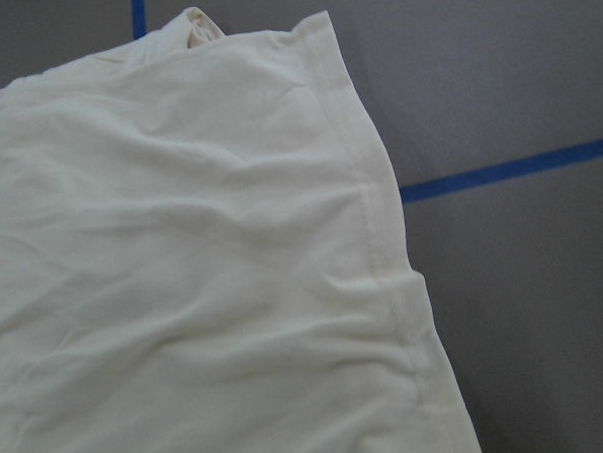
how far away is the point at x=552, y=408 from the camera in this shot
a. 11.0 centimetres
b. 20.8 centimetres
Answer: b
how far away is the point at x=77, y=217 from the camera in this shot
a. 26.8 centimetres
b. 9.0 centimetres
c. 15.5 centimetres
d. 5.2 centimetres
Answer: a
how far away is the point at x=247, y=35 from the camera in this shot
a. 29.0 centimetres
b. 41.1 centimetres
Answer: a
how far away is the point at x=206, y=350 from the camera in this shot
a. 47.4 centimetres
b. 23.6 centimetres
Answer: b
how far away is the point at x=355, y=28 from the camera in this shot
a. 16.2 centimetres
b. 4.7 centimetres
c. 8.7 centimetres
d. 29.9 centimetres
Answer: d
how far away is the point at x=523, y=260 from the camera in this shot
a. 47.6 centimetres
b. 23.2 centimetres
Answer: b
